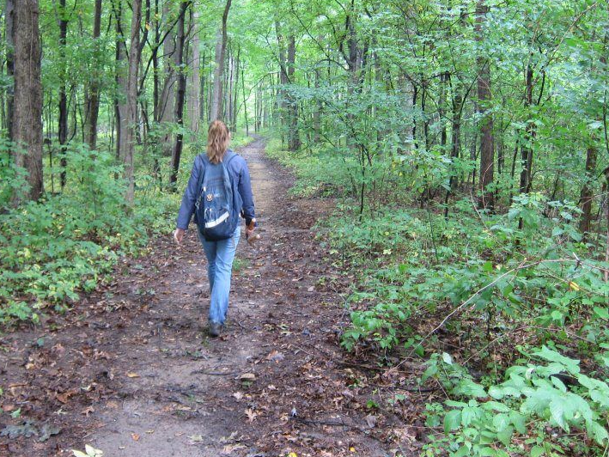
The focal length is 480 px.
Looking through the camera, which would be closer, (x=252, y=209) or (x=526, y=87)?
(x=252, y=209)

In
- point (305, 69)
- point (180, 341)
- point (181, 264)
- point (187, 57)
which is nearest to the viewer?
point (180, 341)

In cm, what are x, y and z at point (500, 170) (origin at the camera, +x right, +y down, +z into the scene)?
(569, -171, 1431)

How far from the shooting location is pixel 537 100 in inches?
296

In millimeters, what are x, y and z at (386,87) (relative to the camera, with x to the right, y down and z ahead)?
(1757, -3036, 10293)

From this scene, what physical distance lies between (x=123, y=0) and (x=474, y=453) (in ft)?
51.6

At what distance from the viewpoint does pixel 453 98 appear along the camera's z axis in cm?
866

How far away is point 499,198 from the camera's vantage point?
11363 mm

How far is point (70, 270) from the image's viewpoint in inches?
255

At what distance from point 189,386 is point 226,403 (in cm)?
45

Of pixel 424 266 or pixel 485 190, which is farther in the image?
pixel 485 190

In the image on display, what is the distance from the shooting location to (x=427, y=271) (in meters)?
5.32

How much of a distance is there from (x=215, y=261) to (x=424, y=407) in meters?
2.69

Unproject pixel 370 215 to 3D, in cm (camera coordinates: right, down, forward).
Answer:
(135, -28, 998)

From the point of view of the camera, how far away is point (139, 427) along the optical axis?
3.76 metres

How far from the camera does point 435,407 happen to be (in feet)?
12.4

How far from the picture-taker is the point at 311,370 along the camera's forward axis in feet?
15.3

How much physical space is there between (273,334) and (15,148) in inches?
204

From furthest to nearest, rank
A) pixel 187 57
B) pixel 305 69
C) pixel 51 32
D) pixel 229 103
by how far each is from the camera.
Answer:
pixel 229 103 → pixel 187 57 → pixel 51 32 → pixel 305 69

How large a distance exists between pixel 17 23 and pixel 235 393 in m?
7.37

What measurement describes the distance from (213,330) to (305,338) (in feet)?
3.38

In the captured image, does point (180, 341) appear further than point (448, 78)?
No

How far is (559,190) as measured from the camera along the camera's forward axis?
27.4ft
